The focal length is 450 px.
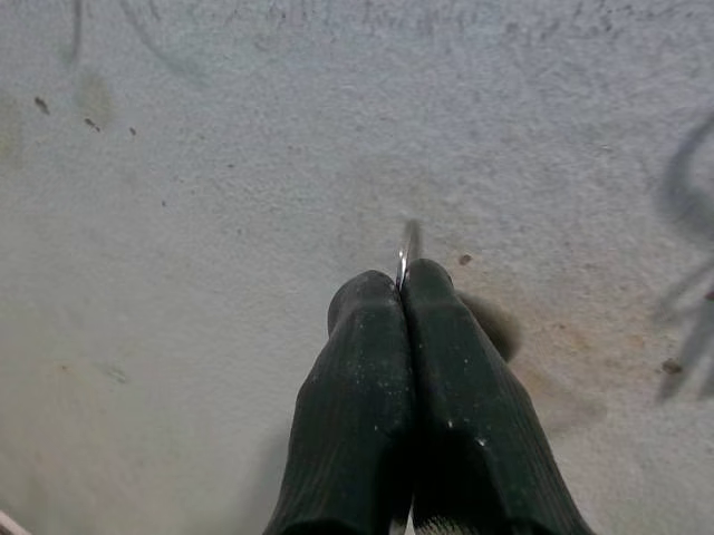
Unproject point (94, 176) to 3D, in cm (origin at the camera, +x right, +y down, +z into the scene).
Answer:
(-12.1, -3.9, 20.8)

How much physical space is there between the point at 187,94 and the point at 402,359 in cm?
13.4

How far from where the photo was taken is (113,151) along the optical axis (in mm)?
193

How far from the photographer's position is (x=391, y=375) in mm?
62

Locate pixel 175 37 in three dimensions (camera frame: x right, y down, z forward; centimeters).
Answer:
(-6.0, -7.4, 14.9)

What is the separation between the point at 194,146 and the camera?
16.9cm

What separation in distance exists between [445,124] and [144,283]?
17.9cm

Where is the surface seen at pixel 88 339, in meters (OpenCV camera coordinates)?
(-0.175, 0.051, 0.294)

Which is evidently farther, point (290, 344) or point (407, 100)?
point (290, 344)

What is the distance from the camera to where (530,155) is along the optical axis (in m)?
0.111

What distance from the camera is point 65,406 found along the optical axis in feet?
1.247

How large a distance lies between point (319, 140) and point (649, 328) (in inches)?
4.17

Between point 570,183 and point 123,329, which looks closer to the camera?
point 570,183

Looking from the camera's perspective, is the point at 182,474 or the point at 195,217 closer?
the point at 195,217

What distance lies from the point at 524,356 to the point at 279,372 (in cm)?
11.4

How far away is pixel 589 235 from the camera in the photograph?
113mm

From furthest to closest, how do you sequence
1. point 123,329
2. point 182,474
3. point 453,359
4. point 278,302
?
point 182,474
point 123,329
point 278,302
point 453,359

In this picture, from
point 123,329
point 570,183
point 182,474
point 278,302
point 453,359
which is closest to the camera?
point 453,359

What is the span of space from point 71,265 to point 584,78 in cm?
26.8

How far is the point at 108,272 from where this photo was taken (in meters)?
0.241

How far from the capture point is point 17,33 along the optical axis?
0.618 ft

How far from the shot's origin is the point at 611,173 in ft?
0.342

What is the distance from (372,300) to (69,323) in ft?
0.948
